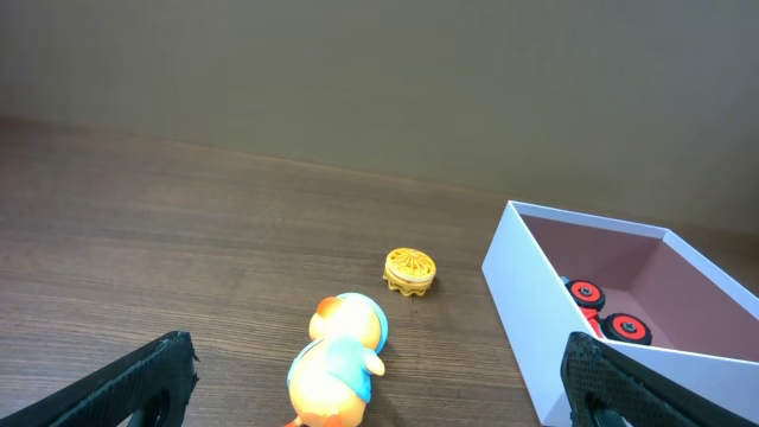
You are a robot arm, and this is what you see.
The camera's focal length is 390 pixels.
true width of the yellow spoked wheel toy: 4.7 cm
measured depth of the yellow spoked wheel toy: 38.4 cm
